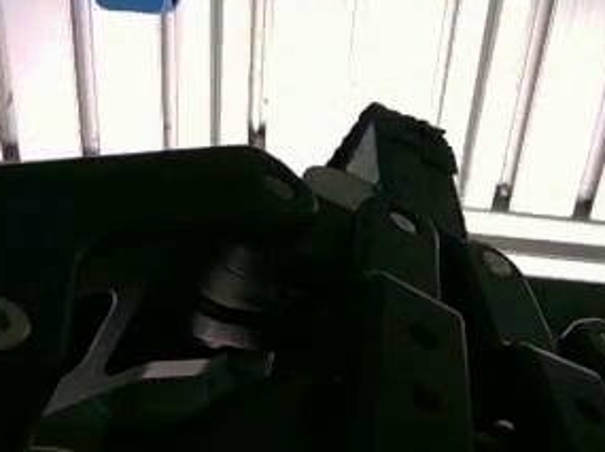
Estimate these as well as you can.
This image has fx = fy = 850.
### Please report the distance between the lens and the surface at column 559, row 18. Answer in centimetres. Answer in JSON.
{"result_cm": 35.5}

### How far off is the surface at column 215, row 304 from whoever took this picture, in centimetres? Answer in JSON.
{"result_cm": 10.8}

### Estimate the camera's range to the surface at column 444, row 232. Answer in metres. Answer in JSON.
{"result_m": 0.134}

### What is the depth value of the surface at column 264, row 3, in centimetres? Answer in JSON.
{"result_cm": 36.4}

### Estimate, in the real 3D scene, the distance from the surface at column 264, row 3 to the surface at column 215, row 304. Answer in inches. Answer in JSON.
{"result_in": 10.9}

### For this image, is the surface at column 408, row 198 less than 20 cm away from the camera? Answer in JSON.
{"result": true}

